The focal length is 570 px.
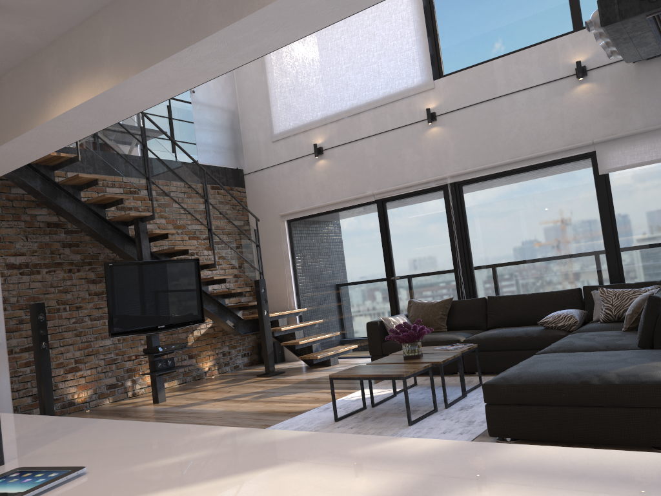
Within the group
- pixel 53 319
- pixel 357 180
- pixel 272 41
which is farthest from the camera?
pixel 357 180

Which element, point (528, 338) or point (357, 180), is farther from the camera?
point (357, 180)

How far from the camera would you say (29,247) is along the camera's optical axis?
19.7 feet

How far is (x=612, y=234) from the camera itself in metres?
5.84

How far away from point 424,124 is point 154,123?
3155 millimetres

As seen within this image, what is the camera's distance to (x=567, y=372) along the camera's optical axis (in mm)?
3154

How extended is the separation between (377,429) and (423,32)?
5.01 meters

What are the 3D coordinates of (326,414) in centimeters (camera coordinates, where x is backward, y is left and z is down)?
(-451, 3, 125)

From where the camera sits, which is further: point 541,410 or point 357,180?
point 357,180

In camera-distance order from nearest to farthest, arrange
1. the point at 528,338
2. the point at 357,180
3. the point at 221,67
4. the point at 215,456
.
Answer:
the point at 215,456 < the point at 221,67 < the point at 528,338 < the point at 357,180

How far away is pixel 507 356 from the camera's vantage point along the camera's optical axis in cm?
521

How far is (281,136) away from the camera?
830 cm

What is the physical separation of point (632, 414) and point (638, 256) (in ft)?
11.1

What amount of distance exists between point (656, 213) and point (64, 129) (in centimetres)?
530

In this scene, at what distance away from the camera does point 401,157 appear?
717cm

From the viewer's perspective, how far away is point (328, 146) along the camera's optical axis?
25.7ft

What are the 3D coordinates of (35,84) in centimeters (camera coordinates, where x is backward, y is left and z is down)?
(-356, 183, -107)

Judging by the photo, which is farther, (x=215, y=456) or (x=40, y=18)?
(x=40, y=18)

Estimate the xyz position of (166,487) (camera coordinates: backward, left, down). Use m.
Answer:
(-0.96, 0.28, 0.39)

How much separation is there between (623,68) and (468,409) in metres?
3.86

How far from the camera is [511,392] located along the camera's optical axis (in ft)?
10.5

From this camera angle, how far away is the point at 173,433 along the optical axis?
53.6 inches

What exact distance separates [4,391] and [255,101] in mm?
5140
